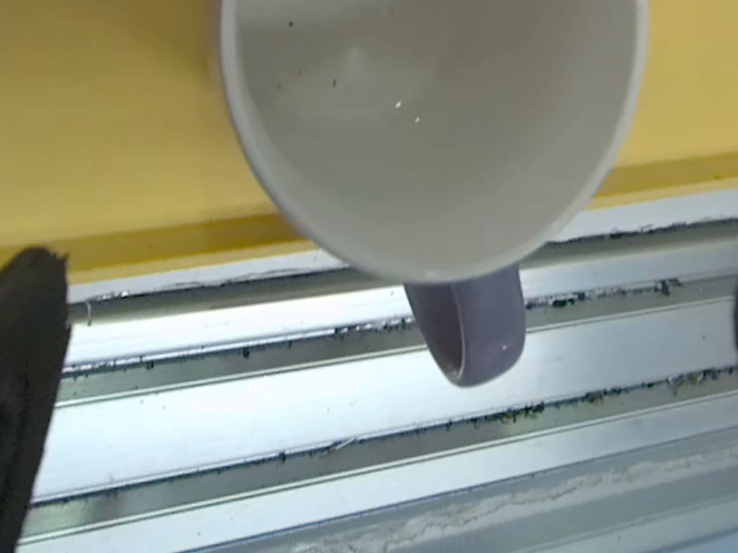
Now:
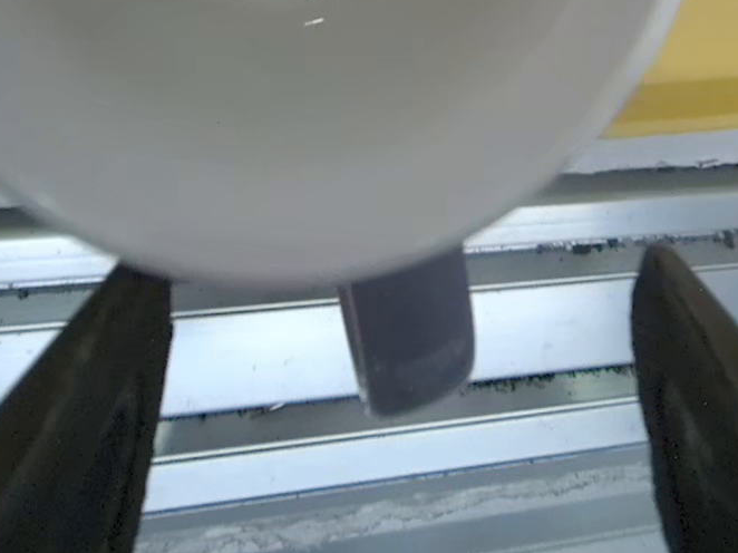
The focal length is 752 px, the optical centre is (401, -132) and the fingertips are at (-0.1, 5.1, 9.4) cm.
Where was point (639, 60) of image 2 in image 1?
[614, 146]
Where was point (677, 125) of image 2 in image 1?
[626, 198]
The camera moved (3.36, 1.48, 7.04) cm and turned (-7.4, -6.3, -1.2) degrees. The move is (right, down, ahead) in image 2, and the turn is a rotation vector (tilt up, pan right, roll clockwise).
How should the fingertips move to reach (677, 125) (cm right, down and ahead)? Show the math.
Same point in image 1: (626, 198)
Lens distortion: small, but non-square pixels can throw off triangulation
Depth by eye ~ 17.0 cm
Right of the camera ~ 6.2 cm
Down from the camera ~ 5.4 cm
From the fingertips = (right, down, depth) - fingertips = (6.2, 5.4, 17.0) - (-0.1, 5.1, 9.4) = (6.3, 0.3, 7.6) cm
Between the fingers? no
